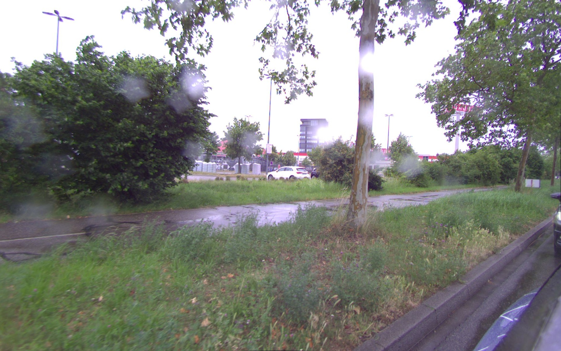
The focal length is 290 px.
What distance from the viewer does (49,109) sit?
27.8ft

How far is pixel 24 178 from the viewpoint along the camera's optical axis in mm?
7434

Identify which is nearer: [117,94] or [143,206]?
[117,94]

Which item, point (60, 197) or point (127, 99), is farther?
point (60, 197)

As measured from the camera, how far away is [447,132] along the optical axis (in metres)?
18.2

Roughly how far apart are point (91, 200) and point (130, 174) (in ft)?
5.22

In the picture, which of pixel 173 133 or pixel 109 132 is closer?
pixel 109 132

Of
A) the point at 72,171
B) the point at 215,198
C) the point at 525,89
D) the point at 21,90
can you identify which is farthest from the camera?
the point at 525,89

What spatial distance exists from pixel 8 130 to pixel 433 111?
19517 mm

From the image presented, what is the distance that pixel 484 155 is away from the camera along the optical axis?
104 ft

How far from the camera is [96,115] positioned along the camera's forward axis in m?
8.14

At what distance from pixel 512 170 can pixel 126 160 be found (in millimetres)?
45275

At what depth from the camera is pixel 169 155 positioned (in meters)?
9.09

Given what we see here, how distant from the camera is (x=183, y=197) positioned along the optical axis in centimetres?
1039

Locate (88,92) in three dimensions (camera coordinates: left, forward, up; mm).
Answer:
(5047, 7770, 2056)

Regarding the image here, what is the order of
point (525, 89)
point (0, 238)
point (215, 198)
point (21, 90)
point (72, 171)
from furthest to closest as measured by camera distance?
point (525, 89), point (215, 198), point (72, 171), point (21, 90), point (0, 238)

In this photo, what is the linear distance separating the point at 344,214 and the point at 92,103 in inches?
267

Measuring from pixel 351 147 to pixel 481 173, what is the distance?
2105 cm

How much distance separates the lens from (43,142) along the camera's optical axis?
7.63 metres

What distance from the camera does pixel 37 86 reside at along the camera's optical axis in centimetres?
718

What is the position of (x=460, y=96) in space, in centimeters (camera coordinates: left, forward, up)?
(-1063, 1678, 418)

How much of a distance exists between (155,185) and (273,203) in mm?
4557

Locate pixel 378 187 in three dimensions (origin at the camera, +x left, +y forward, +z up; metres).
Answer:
(-6.73, 19.14, -0.95)
